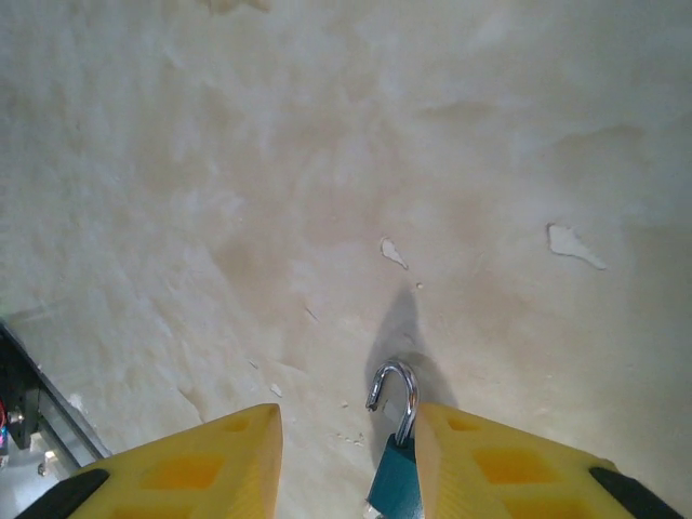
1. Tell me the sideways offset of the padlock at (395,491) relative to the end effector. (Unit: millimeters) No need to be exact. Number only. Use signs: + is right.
+15
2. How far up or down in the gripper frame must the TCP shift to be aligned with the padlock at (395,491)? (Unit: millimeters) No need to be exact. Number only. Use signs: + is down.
+47
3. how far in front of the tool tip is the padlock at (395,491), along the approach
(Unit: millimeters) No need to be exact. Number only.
18
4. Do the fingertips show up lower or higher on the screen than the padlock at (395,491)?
higher
